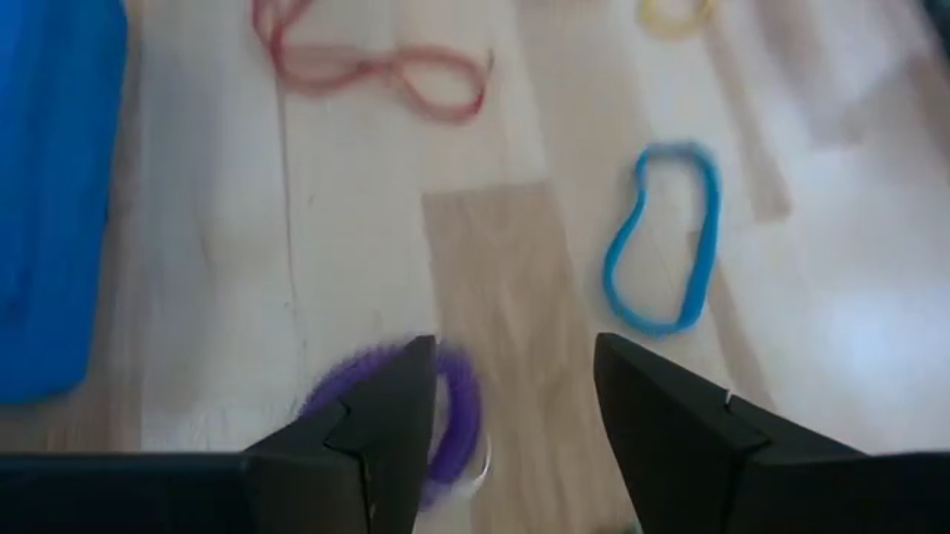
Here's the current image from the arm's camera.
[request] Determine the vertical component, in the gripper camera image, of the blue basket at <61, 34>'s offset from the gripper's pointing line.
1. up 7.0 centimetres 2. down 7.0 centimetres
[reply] 1
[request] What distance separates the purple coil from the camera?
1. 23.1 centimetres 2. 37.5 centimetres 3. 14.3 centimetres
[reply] 3
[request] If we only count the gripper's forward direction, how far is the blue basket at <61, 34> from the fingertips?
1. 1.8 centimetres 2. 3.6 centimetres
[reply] 2
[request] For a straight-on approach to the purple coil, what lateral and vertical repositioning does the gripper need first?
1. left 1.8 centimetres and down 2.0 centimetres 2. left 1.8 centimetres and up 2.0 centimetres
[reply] 1
